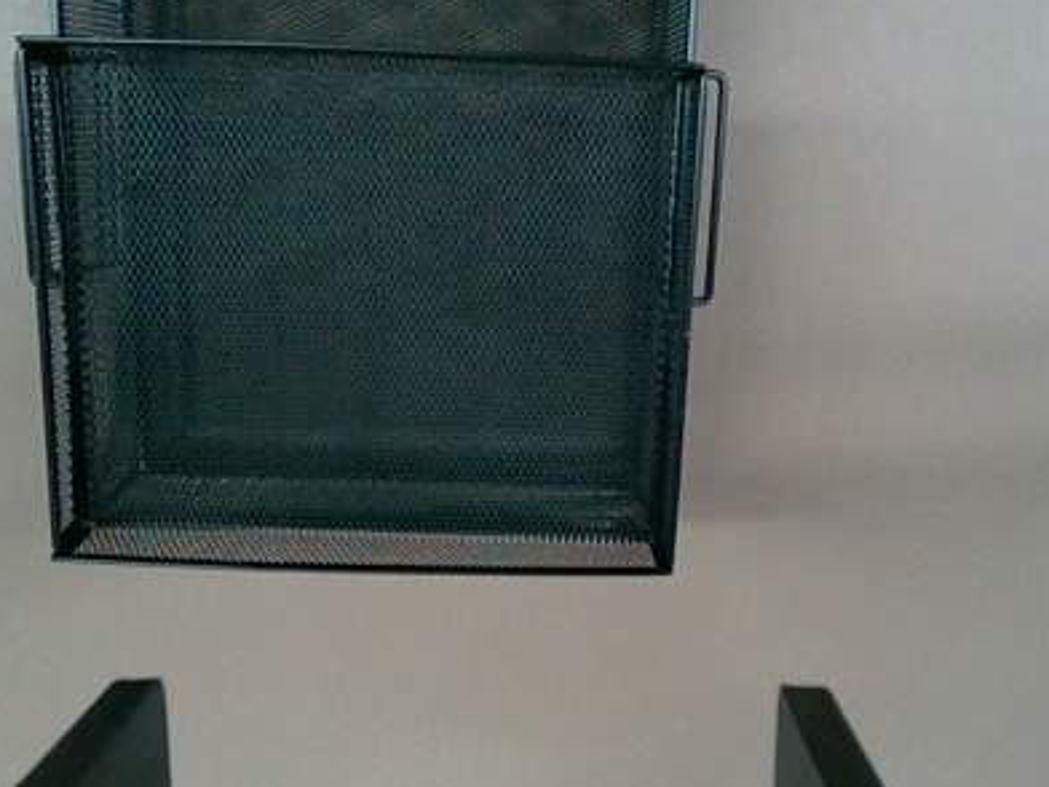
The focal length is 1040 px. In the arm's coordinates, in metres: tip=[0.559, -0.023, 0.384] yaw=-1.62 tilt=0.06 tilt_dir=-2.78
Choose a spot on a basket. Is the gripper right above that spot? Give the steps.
Basket: pixel (367, 148)
Spot straight below the gripper: (505, 327)
Offset right in the image ~ -0.068 m
Offset up in the image ~ 0.092 m
Image right, in the arm's axes = (cos(yaw), sin(yaw)) = (cos(-1.62), sin(-1.62)) = (-0.049, -0.999)
Image up, in the arm's axes = (-sin(yaw), cos(yaw)) = (0.999, -0.049)
Move = offset right * image right + offset up * image up = -0.068 * (-0.049, -0.999) + 0.092 * (0.999, -0.049) = (0.095, 0.063) m
Goal = tip + move = (0.559, -0.023) + (0.095, 0.063) = (0.654, 0.040) m
Distance to move = sqrt(0.095**2 + 0.063**2) = 0.114 m
Lined up (within 0.02 m)? 0.114 >= 0.02, so no
